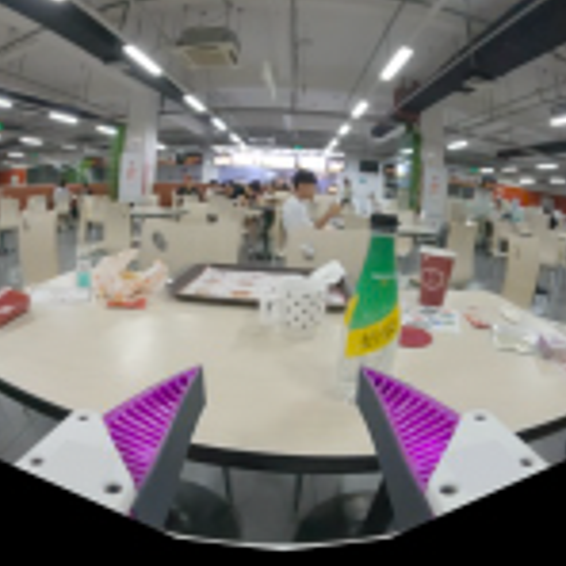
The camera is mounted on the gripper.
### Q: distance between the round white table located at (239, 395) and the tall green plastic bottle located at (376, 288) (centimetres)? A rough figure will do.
19 centimetres

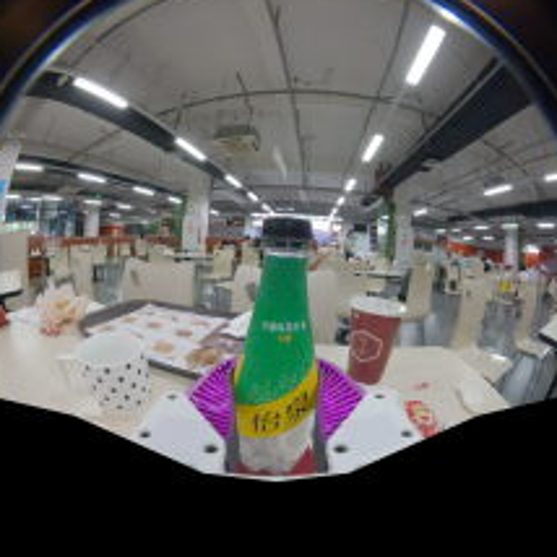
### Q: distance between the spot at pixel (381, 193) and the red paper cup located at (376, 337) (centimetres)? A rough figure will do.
727 centimetres

